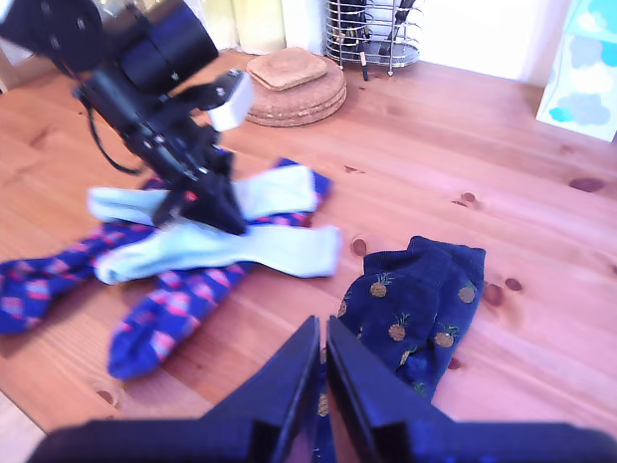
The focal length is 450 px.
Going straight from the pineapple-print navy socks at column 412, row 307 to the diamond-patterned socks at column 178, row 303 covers 19.8 centimetres.
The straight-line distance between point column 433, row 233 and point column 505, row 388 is 17.7 centimetres.
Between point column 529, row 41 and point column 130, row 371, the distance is 69.0 centimetres.
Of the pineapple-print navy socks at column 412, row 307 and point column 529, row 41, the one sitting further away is point column 529, row 41.
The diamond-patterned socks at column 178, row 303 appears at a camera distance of 38.6 centimetres.
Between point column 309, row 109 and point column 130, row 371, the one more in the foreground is point column 130, row 371.
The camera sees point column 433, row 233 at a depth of 47.8 centimetres.
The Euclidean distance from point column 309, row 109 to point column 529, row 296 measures 38.6 centimetres.
